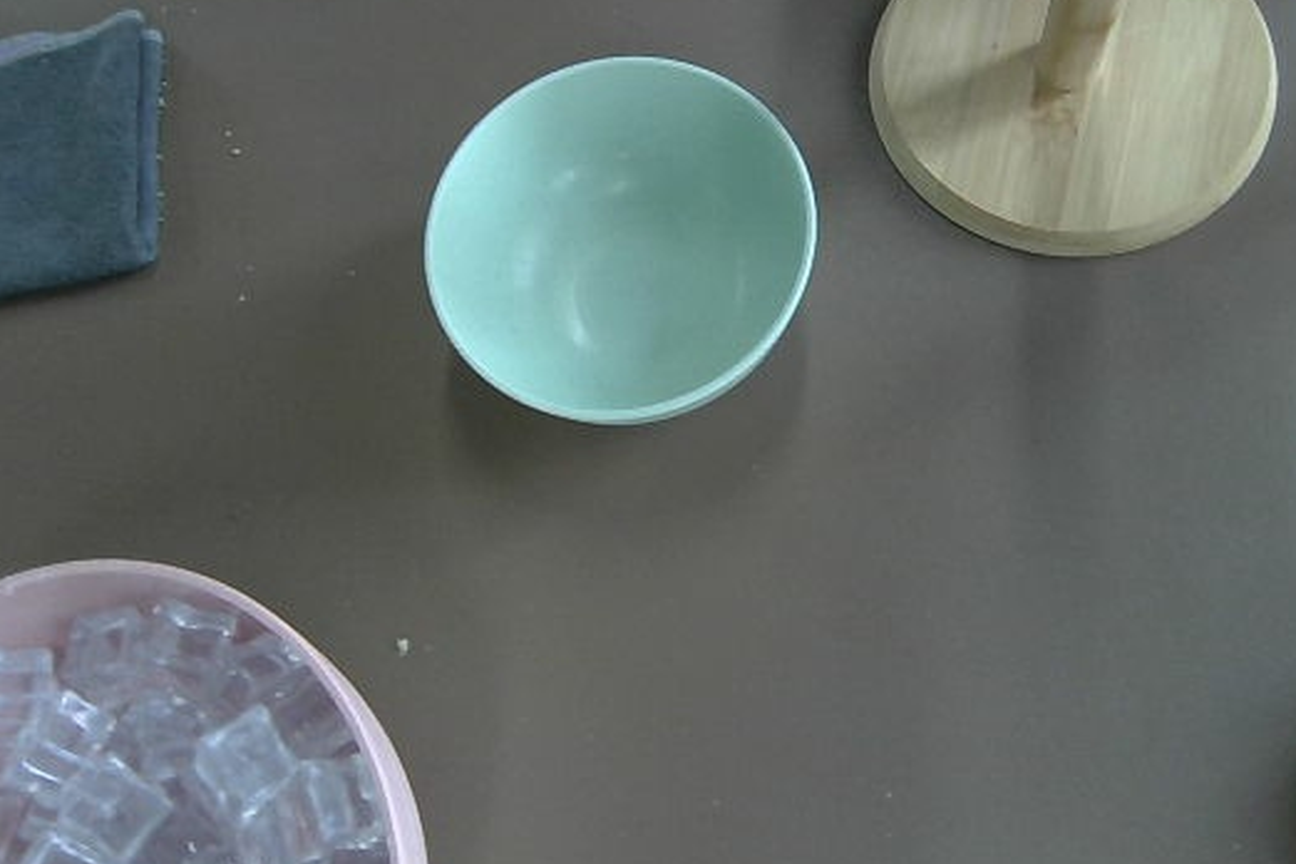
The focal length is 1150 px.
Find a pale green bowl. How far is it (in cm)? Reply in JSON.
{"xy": [619, 247], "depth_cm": 43.6}
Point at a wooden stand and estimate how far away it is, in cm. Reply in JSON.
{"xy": [1076, 68], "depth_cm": 41.9}
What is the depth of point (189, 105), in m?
0.50
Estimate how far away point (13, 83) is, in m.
0.50
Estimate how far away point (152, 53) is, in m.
0.50
